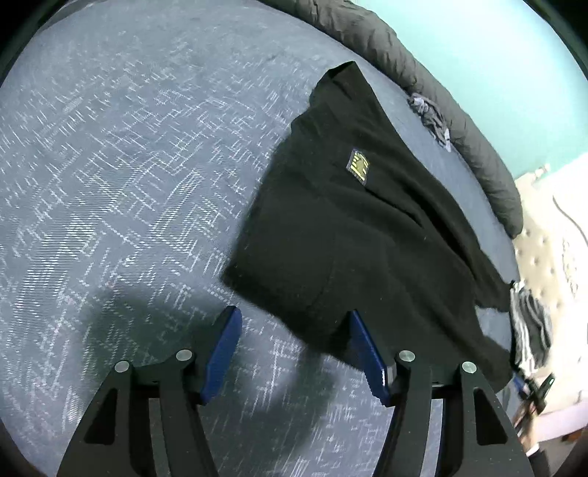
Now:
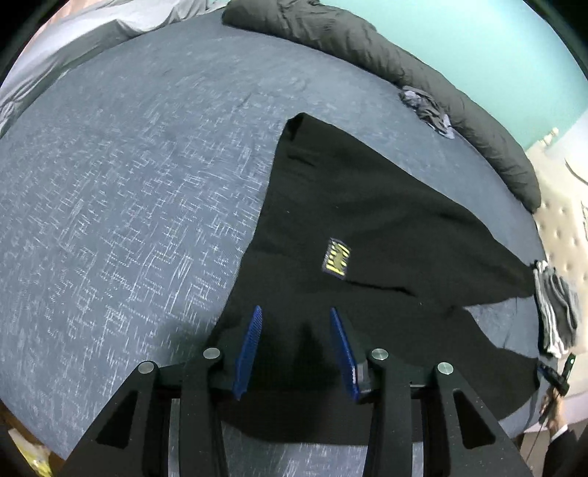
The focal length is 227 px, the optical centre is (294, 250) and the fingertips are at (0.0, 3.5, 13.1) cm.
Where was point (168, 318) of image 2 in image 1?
[156, 243]
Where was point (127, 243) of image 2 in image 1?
[123, 144]
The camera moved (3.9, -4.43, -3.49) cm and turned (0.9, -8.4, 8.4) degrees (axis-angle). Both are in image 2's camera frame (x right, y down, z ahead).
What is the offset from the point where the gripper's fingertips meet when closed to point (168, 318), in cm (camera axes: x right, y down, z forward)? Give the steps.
Match in image 1: (156, 243)
Lens distortion: too large to triangulate
Depth ≈ 14.7 cm
Right of the camera ≈ -9.5 cm
Down from the camera ≈ 5.2 cm
From the fingertips = (right, down, depth) - fingertips = (-9.5, 5.2, 14.7) - (0.0, 3.5, 13.1) = (-9.5, 1.7, 1.6) cm
Between the fingers? no
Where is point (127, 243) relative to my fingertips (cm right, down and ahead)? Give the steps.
Match in image 1: (123, 144)
Lens distortion: too large to triangulate
Depth ≈ 15.3 cm
Right of the camera ≈ -14.1 cm
Down from the camera ≈ -0.6 cm
From the fingertips = (right, down, depth) - fingertips = (-14.1, -0.6, 15.3) - (0.0, 3.5, 13.1) = (-14.1, -4.1, 2.2) cm
Between the fingers? no
